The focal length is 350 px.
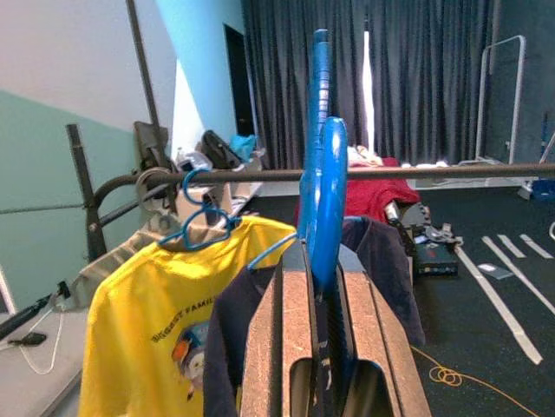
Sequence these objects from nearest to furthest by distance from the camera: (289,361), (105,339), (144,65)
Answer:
(289,361) < (105,339) < (144,65)

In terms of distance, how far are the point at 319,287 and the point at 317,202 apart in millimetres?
21

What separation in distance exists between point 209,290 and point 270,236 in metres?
0.132

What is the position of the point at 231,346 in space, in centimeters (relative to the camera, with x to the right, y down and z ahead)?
(-6.3, 18.9, 46.7)

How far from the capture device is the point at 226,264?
1.848 ft

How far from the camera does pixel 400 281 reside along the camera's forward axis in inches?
21.47

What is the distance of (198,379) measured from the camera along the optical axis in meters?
0.563

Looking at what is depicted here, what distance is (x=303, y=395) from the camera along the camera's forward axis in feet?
0.213

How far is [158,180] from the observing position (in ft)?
1.749

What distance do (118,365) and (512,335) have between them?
1362 millimetres

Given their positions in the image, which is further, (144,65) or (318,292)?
(144,65)

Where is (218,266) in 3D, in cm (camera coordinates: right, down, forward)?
(-9.5, 9.9, 55.6)

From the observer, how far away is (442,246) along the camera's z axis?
1.839m

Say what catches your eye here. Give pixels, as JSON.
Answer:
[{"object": "rail", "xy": [434, 172]}, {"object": "hanger", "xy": [323, 174]}]

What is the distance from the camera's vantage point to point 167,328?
1.747ft

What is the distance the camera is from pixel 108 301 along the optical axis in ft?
1.607

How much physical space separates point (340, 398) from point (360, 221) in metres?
0.473

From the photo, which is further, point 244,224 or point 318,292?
point 244,224
